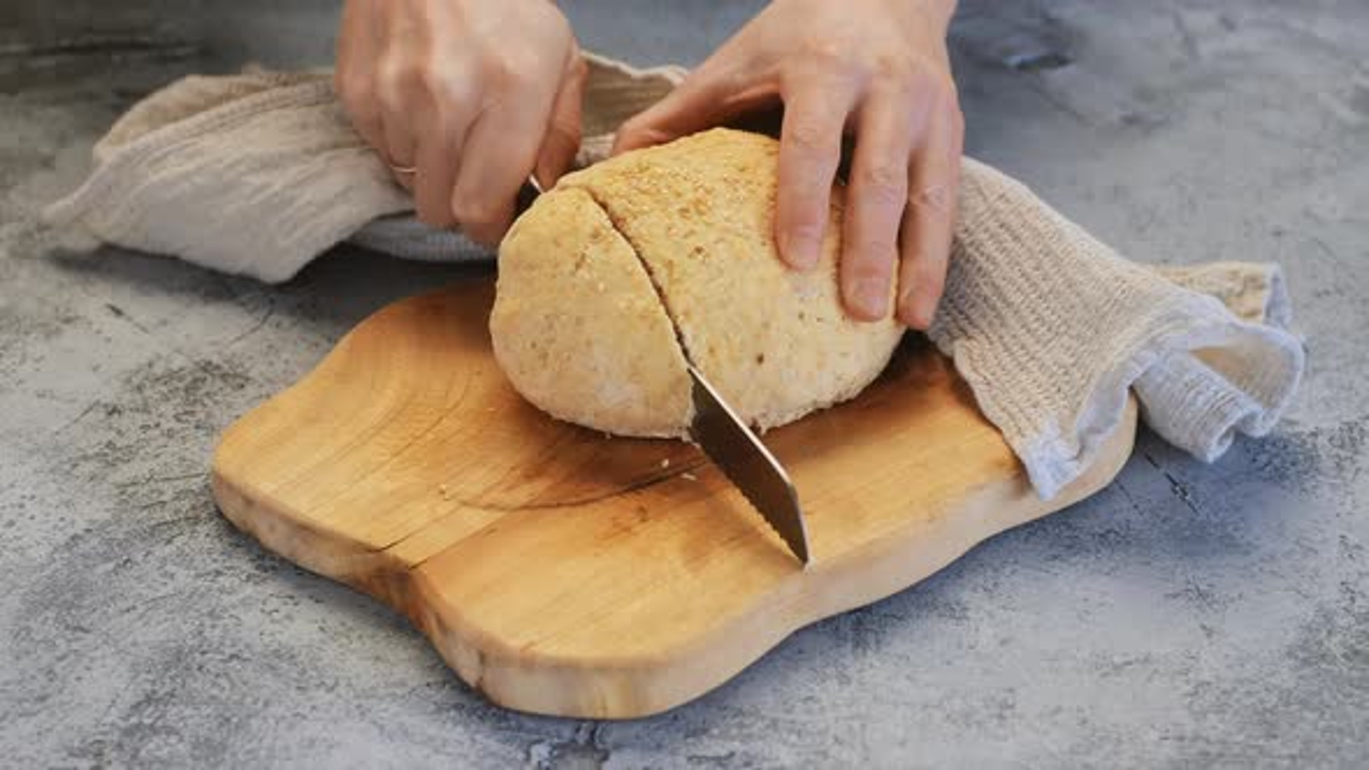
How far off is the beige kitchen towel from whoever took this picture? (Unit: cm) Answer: 97.4
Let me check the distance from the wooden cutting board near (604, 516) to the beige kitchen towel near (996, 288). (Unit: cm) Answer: 20.5
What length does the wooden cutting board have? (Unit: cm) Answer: 33.3
